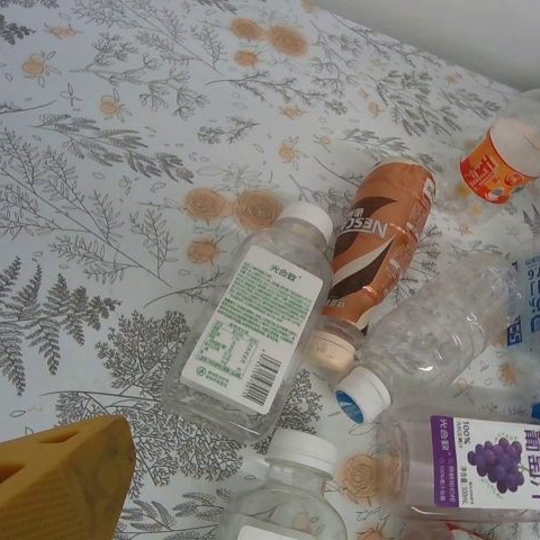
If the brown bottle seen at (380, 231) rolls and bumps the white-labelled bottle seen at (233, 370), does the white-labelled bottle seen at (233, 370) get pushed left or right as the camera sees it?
left
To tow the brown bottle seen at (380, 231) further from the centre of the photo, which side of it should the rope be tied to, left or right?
right
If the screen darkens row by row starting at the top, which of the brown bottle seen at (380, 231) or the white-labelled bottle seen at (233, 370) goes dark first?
the brown bottle
